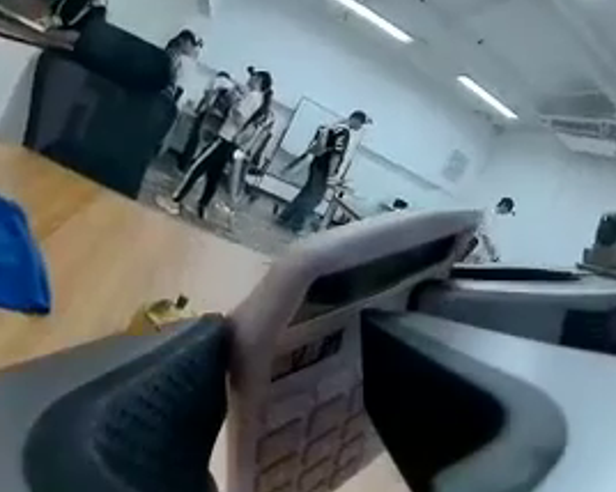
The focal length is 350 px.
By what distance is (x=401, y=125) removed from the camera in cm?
527.0

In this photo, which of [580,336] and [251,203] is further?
[251,203]

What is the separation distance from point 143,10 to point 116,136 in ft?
13.50

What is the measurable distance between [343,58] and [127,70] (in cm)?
440.2

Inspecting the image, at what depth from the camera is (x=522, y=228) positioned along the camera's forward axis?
5.03 metres

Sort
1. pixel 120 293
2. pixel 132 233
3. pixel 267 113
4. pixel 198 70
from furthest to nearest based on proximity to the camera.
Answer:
pixel 198 70, pixel 267 113, pixel 132 233, pixel 120 293

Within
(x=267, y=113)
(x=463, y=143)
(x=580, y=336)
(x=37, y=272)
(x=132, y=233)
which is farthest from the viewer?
(x=463, y=143)

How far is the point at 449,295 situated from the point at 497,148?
678.8 cm

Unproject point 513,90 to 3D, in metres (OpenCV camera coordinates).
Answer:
(3.308, -2.264, 4.633)

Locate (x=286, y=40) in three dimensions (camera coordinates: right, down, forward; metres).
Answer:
(-0.297, -2.917, 4.322)

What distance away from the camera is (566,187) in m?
4.54

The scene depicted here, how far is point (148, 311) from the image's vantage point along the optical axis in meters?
0.40

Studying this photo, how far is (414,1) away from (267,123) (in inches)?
107.99

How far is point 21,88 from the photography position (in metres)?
0.81

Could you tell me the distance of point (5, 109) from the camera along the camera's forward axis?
31.67 inches

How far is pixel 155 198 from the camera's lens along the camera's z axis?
9.626 feet

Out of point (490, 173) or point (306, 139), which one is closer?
point (306, 139)

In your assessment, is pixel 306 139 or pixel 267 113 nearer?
pixel 267 113

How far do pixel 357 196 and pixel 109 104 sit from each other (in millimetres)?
4855

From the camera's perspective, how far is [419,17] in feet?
12.79

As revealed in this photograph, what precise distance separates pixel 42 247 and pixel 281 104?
470.2 centimetres

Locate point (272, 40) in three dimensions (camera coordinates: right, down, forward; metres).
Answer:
(-0.497, -2.894, 4.278)

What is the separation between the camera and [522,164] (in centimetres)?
527.7
